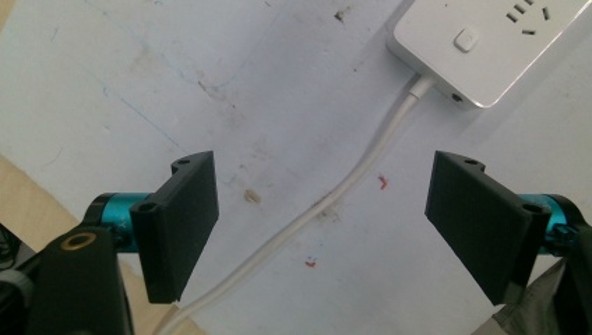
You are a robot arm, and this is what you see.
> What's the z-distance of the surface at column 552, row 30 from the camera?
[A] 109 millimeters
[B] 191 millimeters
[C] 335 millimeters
B
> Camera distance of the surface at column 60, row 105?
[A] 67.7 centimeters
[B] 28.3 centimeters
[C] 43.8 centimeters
B
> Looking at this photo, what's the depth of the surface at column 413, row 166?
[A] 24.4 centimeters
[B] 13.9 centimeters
A
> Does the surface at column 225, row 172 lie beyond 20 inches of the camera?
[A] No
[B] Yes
A
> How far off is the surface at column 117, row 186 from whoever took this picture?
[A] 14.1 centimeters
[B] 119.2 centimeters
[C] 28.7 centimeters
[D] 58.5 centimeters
C
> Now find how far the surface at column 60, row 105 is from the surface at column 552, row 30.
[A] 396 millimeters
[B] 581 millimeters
A
